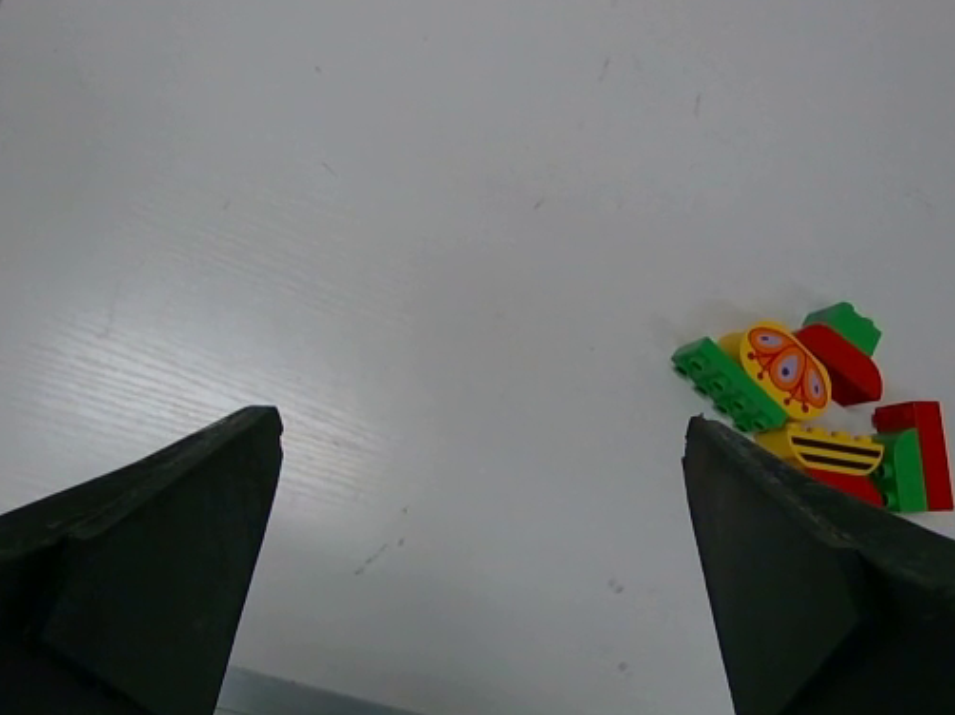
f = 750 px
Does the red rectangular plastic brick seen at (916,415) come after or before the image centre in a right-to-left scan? before
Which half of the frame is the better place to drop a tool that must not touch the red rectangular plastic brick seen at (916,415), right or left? left
